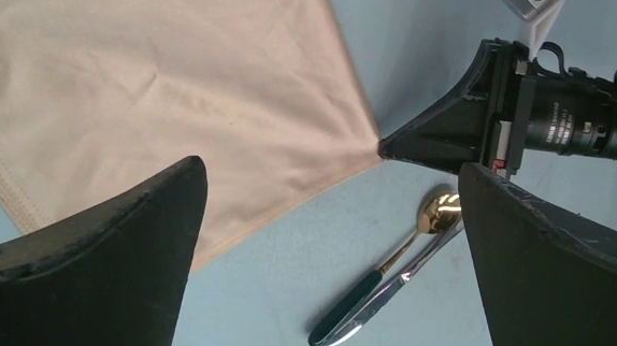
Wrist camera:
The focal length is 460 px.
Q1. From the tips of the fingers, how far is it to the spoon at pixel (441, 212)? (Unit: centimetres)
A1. 30.6 cm, roughly.

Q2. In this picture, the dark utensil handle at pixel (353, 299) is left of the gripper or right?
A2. I'm going with right.

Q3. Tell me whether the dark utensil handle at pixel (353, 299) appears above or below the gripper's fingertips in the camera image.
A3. In the camera image, the dark utensil handle at pixel (353, 299) is below the gripper's fingertips.

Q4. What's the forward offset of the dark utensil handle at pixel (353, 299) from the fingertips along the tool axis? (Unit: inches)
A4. 2.1 in more.

